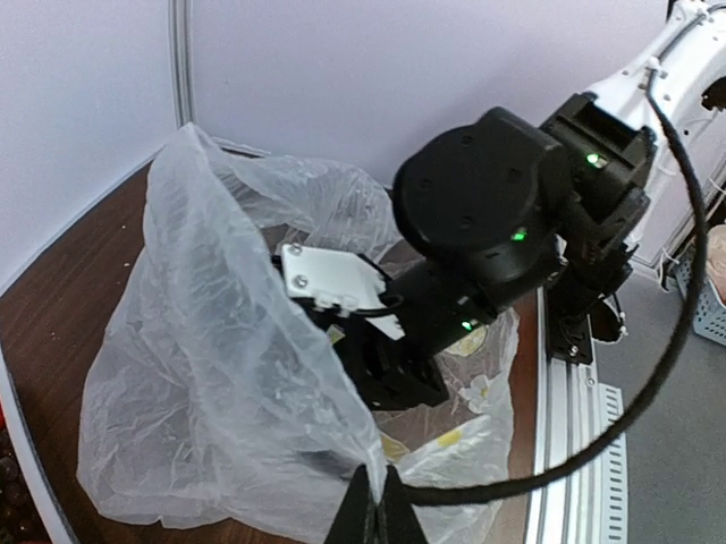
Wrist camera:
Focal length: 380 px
Tell me how much more distant the spot at [116, 79] is than the spot at [455, 169]. Use cm. Leave out the unit.
33.1
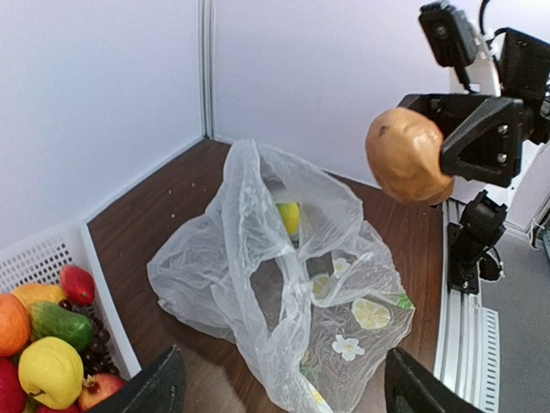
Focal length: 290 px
Tell me how much more distant the spot at [421, 245] is than the spot at [333, 246]. Use cm. Leave out the unit.
19.1
